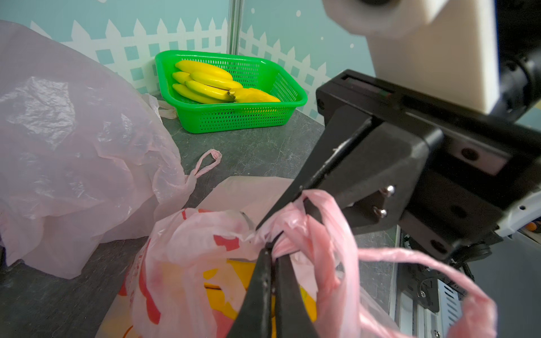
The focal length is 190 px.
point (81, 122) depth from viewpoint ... 7.9 inches
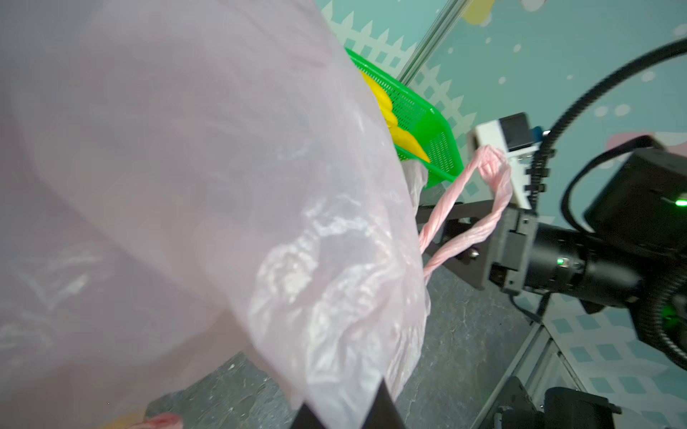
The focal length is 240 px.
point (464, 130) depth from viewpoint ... 26.8 inches
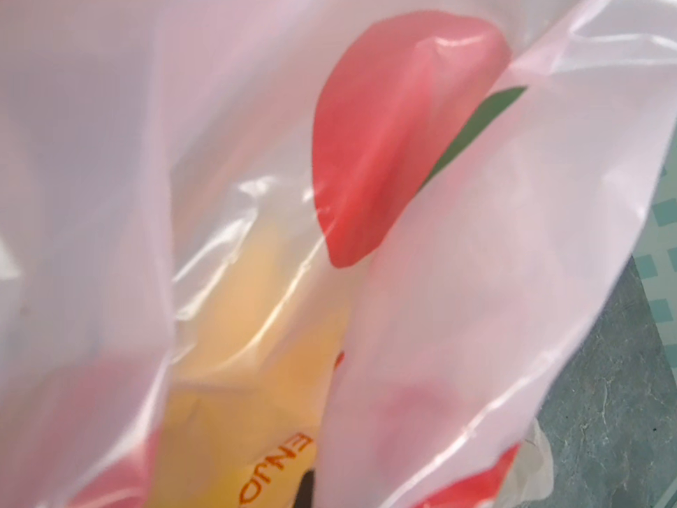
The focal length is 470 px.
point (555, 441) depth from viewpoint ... 16.5 inches
